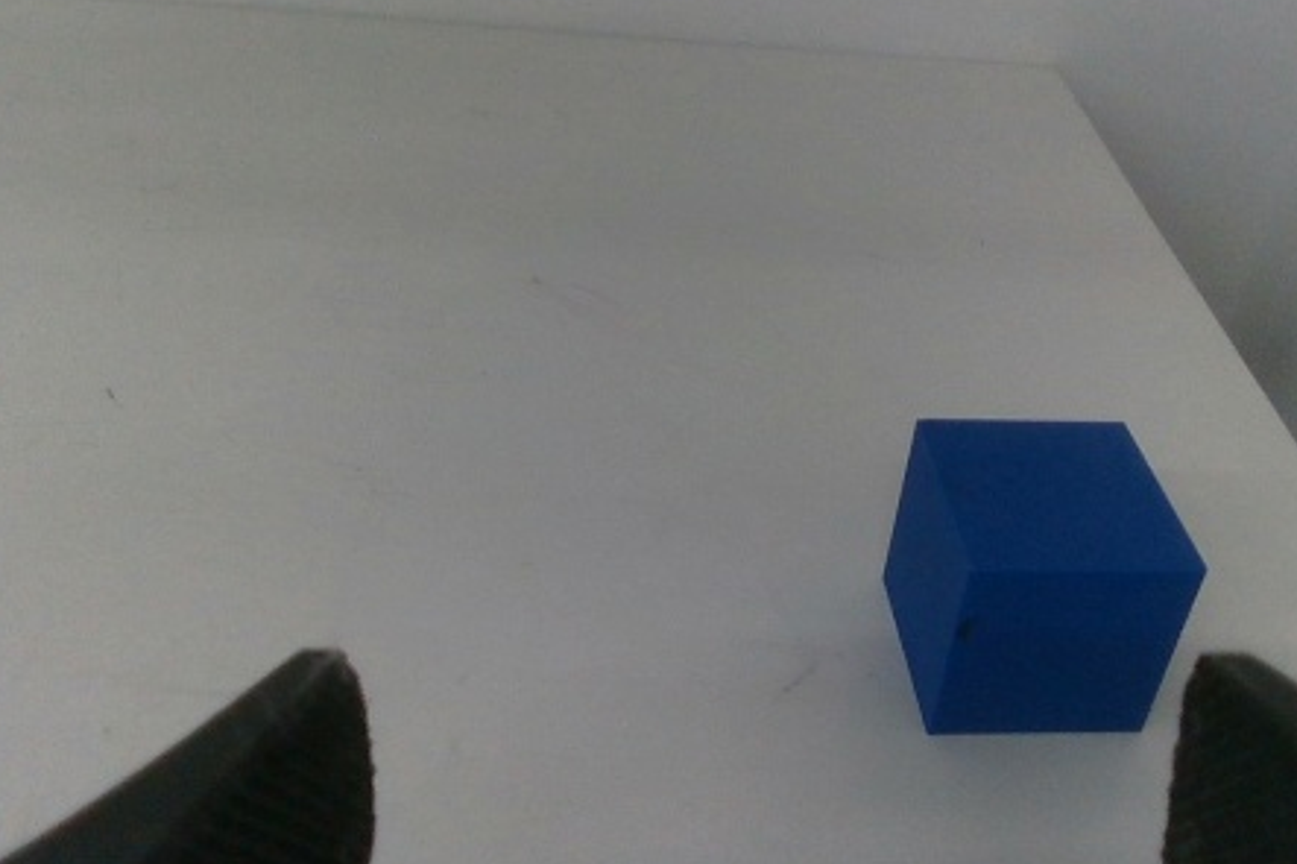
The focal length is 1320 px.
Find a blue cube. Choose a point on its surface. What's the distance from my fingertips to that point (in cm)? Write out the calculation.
Where the fingertips would meet: pixel (782, 736), depth ≈ 11.9 cm
Blue cube: pixel (1043, 566), depth ≈ 27.1 cm
Ahead = object depth − fingertip depth = 27.1 − 11.9 = 15.2 cm
Right of the fingertips ≈ 6.2 cm
Down from the fingertips ≈ 0.6 cm
Total distance = √(ahead² + right² + down²) = √(15.2² + 6.2² + 0.6²) = 16.4 cm
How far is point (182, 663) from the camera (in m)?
0.299
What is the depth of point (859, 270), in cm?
46.8
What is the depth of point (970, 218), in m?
0.510
